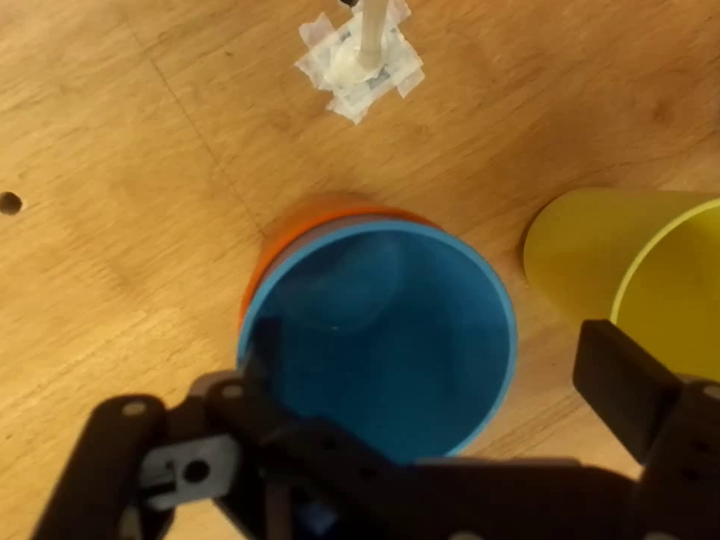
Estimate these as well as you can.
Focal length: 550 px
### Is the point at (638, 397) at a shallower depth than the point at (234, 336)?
yes

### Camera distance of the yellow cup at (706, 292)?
about 9.5 in

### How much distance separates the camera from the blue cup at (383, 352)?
about 8.6 in

